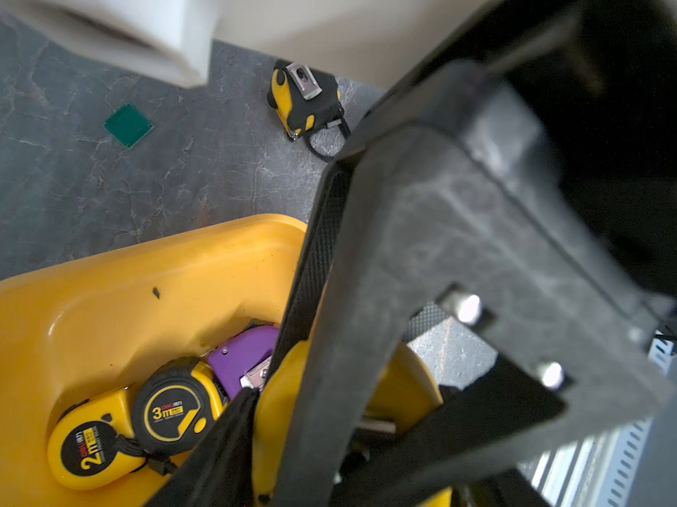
Prompt: how about the green chip located at (129,126), is it farther than 200mm from the camera
(yes/no)
Response: yes

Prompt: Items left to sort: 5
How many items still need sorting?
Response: 5 items

Prompt: How far is pixel (232,315) away from the green chip located at (129,126)?
Response: roughly 183mm

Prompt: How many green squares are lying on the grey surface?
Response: Just one

Prompt: Estimate the true distance between pixel (513,472) and pixel (143,423).
Response: roughly 248mm

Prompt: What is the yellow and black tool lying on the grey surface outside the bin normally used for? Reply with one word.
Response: Measuring

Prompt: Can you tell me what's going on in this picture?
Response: A dark gripper reaches over a yellow-orange bin holding several tape measures, while another tape measure and a small green square lie on the grey surface beyond it.

Prompt: Quick one: pixel (264,178) nearer the lens than pixel (143,423)? (yes/no)
Response: no

